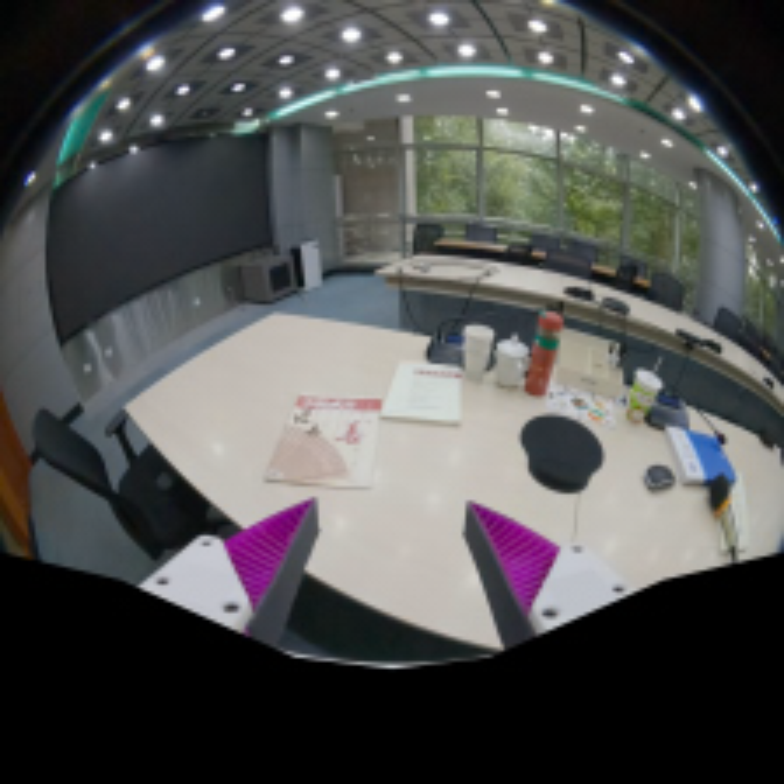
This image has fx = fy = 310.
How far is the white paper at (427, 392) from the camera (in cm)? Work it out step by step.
Actual size ≈ 17.9 cm
Opposite edges: (390, 392), (460, 392)
Apparent size = 460 - 390 = 70 px
Depth = focal length * actual size / apparent size = 310 * 17.9 / 70 = 79.3 cm
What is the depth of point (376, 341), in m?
1.064
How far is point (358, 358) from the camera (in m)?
0.962
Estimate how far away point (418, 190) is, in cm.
461.5
